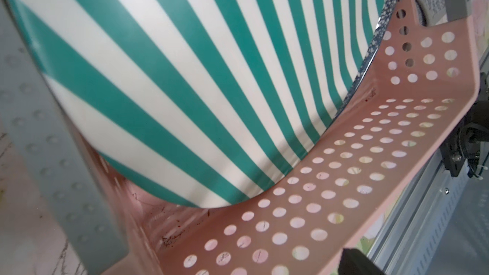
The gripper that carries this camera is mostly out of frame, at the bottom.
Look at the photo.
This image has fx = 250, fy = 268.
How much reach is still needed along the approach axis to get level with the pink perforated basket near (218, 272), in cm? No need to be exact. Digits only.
2
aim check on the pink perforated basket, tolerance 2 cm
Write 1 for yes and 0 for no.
0
